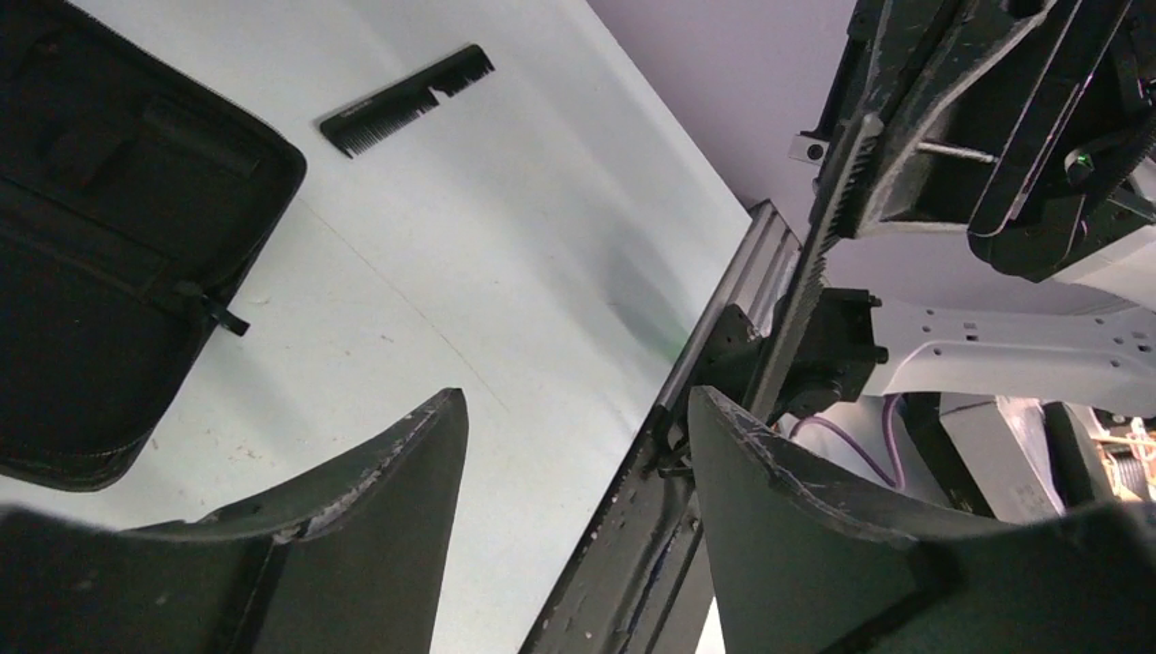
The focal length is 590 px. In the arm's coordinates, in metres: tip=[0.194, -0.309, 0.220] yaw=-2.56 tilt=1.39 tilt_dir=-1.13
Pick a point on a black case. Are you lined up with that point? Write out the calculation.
Black case: at (150, 177)
Spot straight below the gripper: (320, 516)
Gap right in the image: about -0.119 m
Gap up in the image: about 0.151 m
Image right, in the arm's axes = (cos(yaw), sin(yaw)) = (cos(-2.56), sin(-2.56)) = (-0.836, -0.549)
Image up, in the arm's axes = (-sin(yaw), cos(yaw)) = (0.549, -0.836)
Move = gap right * image right + gap up * image up = -0.119 * (-0.836, -0.549) + 0.151 * (0.549, -0.836) = (0.182, -0.061) m
Goal = tip + move = (0.194, -0.309) + (0.182, -0.061) = (0.376, -0.370) m
Length of the move = sqrt(0.182^2 + (-0.061)^2) = 0.192 m
Lined up (within 0.02 m)? 0.192 >= 0.02, so no
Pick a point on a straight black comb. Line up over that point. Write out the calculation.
Straight black comb: at (379, 115)
Spot straight below the gripper: (320, 516)
Gap right in the image: about -0.015 m (measured in the arm's xy plane; from this camera angle, the point appears right of the landing spot)
Gap up in the image: about 0.268 m
Image right, in the arm's axes = (cos(yaw), sin(yaw)) = (cos(-2.56), sin(-2.56)) = (-0.836, -0.549)
Image up, in the arm's axes = (-sin(yaw), cos(yaw)) = (0.549, -0.836)
Move = gap right * image right + gap up * image up = -0.015 * (-0.836, -0.549) + 0.268 * (0.549, -0.836) = (0.160, -0.216) m
Goal = tip + move = (0.194, -0.309) + (0.160, -0.216) = (0.354, -0.525) m
Length of the move = sqrt(0.160^2 + (-0.216)^2) = 0.269 m
Lined up before the move (within 0.02 m)? 0.269 >= 0.02, so no
